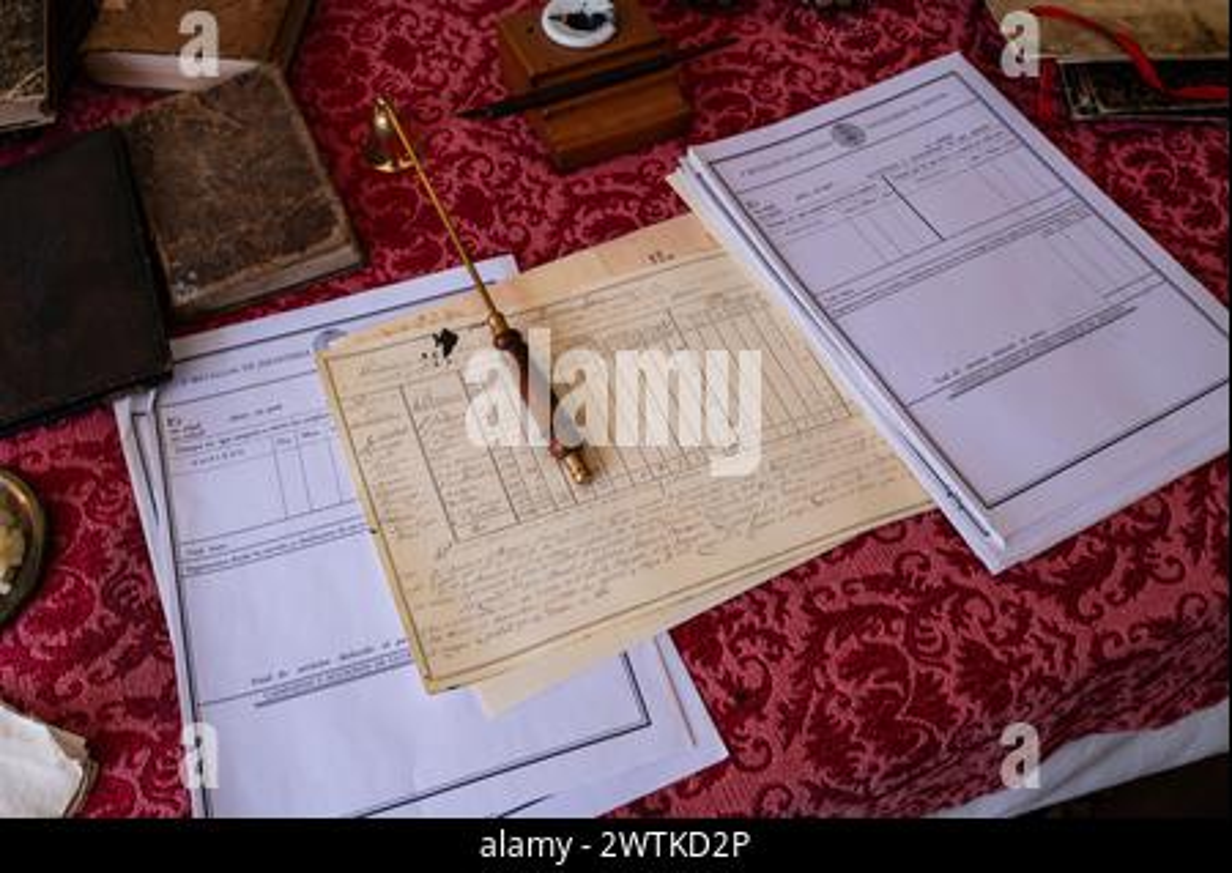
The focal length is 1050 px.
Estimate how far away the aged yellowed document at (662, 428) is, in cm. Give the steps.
Opposite edges: (412, 657), (885, 438)
Physical span ≈ 28.0 cm
Apparent span = sqrt((885 - 412)^2 + (657 - 438)^2) = 521 px
Depth = focal length * physical span / apparent span = 1050 * 28.0 / 521 = 56.4 cm
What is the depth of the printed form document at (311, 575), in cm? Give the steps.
Opposite edges: (384, 285), (522, 817)
Physical span ≈ 27.5 cm
Apparent span = sqrt((522 - 384)^2 + (817 - 285)^2) = 550 px
Depth = focal length * physical span / apparent span = 1050 * 27.5 / 550 = 52.5 cm
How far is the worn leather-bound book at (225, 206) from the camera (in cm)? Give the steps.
Opposite edges: (202, 89), (271, 294)
Physical span ≈ 13.5 cm
Apparent span = sqrt((271 - 202)^2 + (294 - 89)^2) = 216 px
Depth = focal length * physical span / apparent span = 1050 * 13.5 / 216 = 65.6 cm
